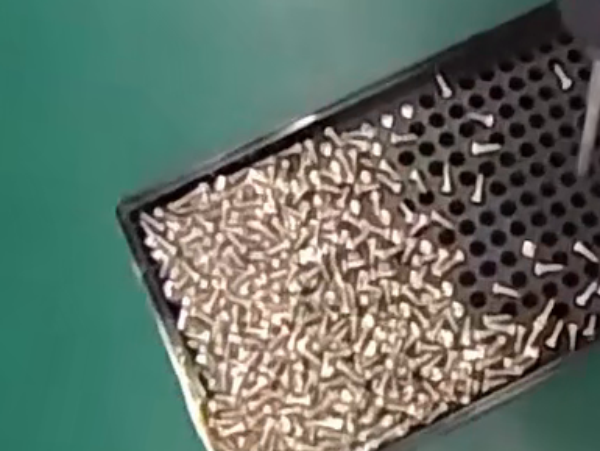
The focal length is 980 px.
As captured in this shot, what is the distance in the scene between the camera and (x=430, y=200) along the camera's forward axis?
0.839 feet

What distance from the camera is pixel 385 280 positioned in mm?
251

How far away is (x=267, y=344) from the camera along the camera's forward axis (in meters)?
0.246

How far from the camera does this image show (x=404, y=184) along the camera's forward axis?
257 mm

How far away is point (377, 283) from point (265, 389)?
3.9cm

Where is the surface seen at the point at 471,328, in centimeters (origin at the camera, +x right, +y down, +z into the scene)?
(4.4, 2.6, 24.6)

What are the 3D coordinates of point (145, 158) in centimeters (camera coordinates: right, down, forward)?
(-6.0, -2.6, 39.6)

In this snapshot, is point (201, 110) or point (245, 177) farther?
point (201, 110)

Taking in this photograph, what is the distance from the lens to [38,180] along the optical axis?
1.272ft

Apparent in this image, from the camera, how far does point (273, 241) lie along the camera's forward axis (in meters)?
0.255

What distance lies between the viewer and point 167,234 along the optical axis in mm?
260

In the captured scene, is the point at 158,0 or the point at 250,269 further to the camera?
the point at 158,0

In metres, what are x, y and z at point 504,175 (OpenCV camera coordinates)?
(0.054, -0.013, 0.256)

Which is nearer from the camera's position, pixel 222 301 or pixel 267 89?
pixel 222 301

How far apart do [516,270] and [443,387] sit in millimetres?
36

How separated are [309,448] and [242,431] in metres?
0.017

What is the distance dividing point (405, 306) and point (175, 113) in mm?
177

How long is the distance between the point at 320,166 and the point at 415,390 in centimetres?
6.5

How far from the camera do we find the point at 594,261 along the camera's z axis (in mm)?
247

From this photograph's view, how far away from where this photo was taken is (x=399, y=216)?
25.5 centimetres

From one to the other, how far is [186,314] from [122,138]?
0.158m
